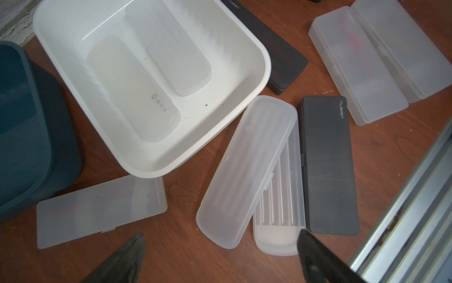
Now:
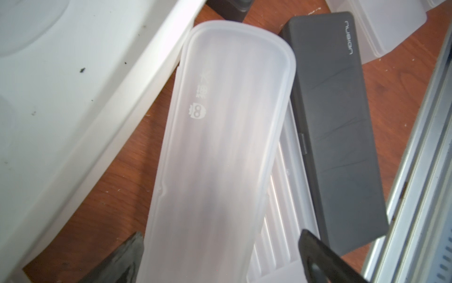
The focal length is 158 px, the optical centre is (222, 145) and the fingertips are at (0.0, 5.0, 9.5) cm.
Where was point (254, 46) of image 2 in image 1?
[280, 107]
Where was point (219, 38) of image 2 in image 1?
[265, 102]
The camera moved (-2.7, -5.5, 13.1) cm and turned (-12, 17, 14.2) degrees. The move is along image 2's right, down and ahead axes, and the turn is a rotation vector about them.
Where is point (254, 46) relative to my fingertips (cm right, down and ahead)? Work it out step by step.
Same point in image 1: (280, 107)
Lens distortion: small
With the camera's turn undone = (280, 107) rotated by (12, -17, -14.2) degrees = (218, 65)
Shift in x = 218 - 254 = -36 px
Pixels from centre = 218 - 222 = -4 px
Depth = (focal length * move right - pixels from centre * move ahead) / shift = (158 * (-2.7) - (-4) * 13.1) / (-36) = (-426.6 - (-52.4)) / (-36) = -374.2 / (-36) = 10.4 cm
Right of the camera ~ 2.1 cm
Down from the camera ~ -6.1 cm
From the fingertips = (right, down, depth) - fingertips = (2.1, -6.1, 10.4) - (0.0, 5.0, 9.5) = (2.1, -11.1, 0.9) cm
Between the fingers? no
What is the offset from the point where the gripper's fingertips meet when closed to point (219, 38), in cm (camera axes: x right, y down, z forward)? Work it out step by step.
Same point in image 1: (265, 102)
Lens distortion: small
With the camera's turn undone = (265, 102) rotated by (12, -17, -14.2) degrees = (202, 61)
Shift in y = 61 - 38 = 23 px
Pixels from centre = 61 - 145 = -84 px
Depth = (focal length * move down - pixels from centre * move ahead) / shift = (158 * (-5.5) - (-84) * 13.1) / 23 = (-869 - (-1100.4)) / 23 = 231.4 / 23 = 10.1 cm
Right of the camera ~ -0.2 cm
Down from the camera ~ -6.5 cm
From the fingertips = (right, down, depth) - fingertips = (-0.2, -6.5, 10.1) - (0.0, 5.0, 9.5) = (-0.2, -11.5, 0.6) cm
Between the fingers? no
